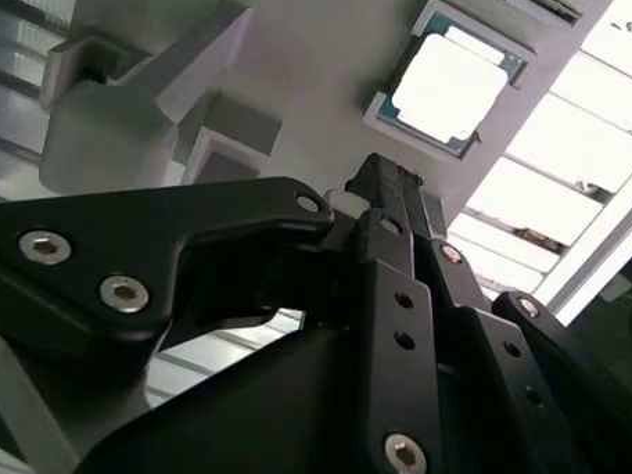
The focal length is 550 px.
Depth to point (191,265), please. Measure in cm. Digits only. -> 9.3
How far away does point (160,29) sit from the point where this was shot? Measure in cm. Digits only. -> 26.0
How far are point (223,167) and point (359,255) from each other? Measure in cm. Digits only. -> 18.6
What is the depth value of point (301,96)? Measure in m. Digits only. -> 0.271
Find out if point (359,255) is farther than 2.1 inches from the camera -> yes
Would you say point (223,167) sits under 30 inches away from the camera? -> yes
